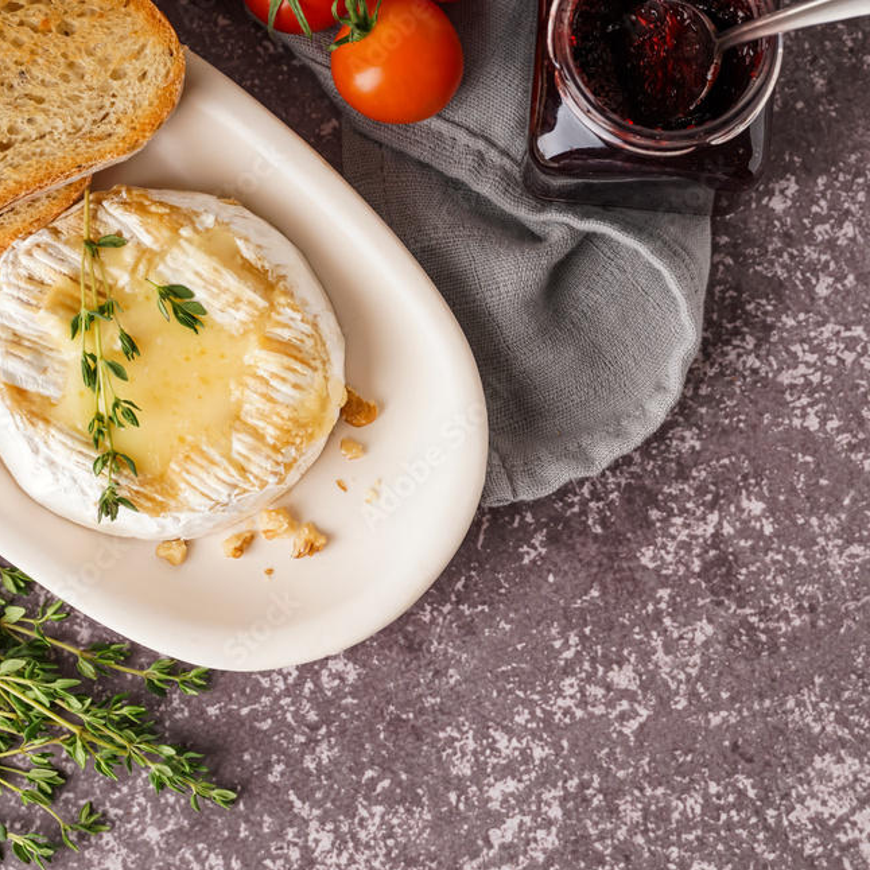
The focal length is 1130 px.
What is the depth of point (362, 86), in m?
0.349
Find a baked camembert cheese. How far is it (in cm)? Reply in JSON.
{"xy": [178, 373], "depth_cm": 33.8}
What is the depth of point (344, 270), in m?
0.360
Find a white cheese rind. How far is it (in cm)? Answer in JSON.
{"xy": [46, 362], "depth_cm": 33.7}
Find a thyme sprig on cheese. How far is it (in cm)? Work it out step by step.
Position in the image: (109, 366)
Opposite edges: (88, 191), (112, 520)
Apparent size = sqrt((112 - 88)^2 + (520 - 191)^2) = 330 px
Actual size: about 9.6 cm
Distance = focal length * actual size / apparent size = 1130 * 9.6 / 330 = 32.9 cm
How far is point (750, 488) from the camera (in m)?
0.408
